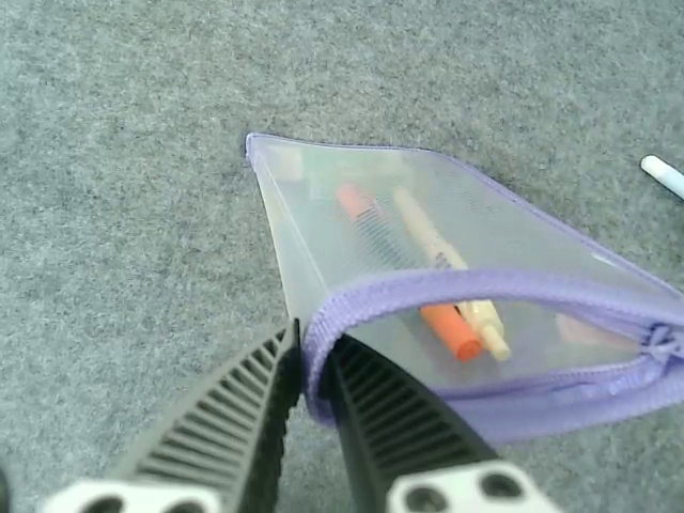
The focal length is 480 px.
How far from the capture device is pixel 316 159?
0.984ft

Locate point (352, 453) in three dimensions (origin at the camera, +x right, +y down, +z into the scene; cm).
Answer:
(0.2, 3.8, 9.4)

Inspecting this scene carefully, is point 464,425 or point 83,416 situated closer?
point 464,425

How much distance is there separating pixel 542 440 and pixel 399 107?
232mm

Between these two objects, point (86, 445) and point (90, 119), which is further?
point (90, 119)

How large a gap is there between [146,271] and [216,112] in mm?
106

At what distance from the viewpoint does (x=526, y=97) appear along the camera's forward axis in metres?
0.34

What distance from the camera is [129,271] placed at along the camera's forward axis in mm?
279

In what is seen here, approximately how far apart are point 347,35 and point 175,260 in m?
0.18

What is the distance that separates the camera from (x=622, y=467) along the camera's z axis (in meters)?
0.31

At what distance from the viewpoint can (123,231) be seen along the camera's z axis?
0.924 ft

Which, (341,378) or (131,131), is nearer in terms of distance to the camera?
(341,378)

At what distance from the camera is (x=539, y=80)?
340 mm

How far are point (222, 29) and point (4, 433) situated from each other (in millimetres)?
266

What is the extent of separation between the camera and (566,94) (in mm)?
342

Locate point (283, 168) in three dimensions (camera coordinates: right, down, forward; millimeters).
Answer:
(-34, -53, 292)

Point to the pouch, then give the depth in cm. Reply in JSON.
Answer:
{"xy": [310, 214], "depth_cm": 26.7}

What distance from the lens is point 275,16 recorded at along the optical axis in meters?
0.32
